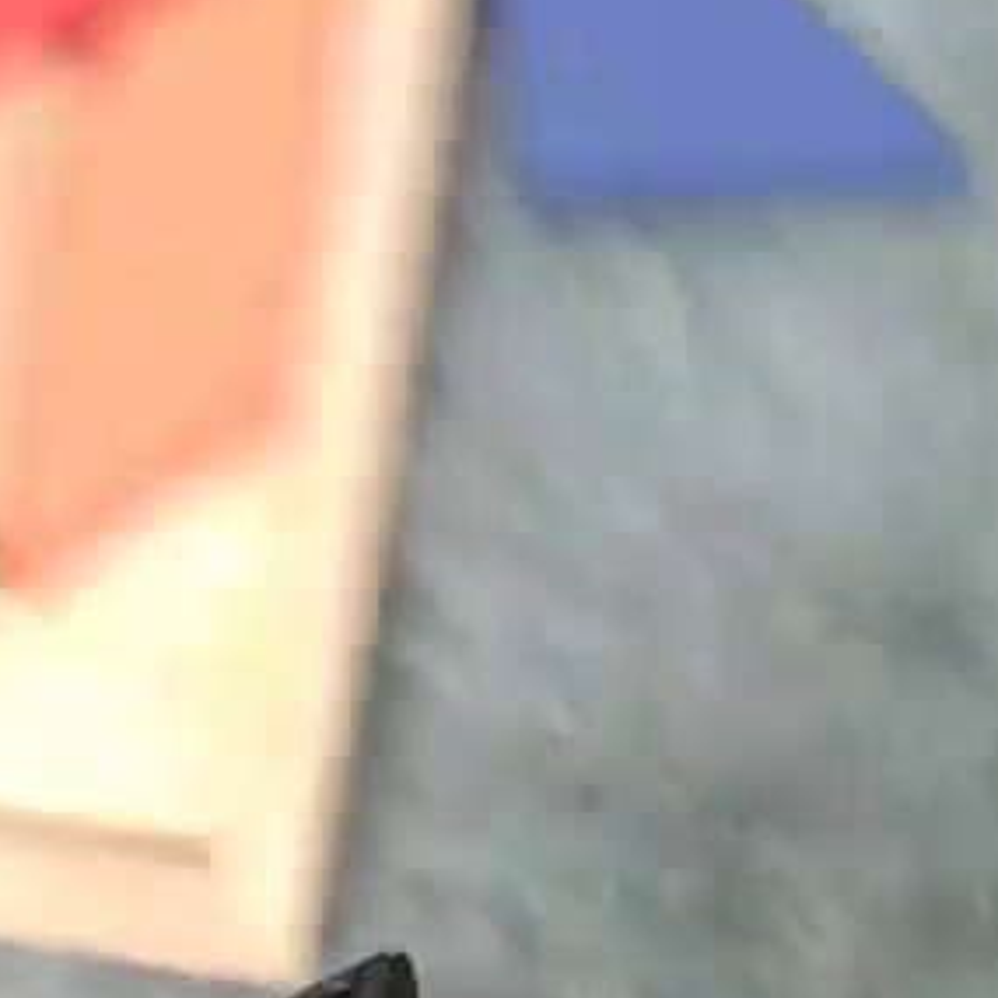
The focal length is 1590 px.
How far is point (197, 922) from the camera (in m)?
0.170
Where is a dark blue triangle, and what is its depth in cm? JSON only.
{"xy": [684, 75], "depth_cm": 17.4}
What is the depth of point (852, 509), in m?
0.183
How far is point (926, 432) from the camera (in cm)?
18.3
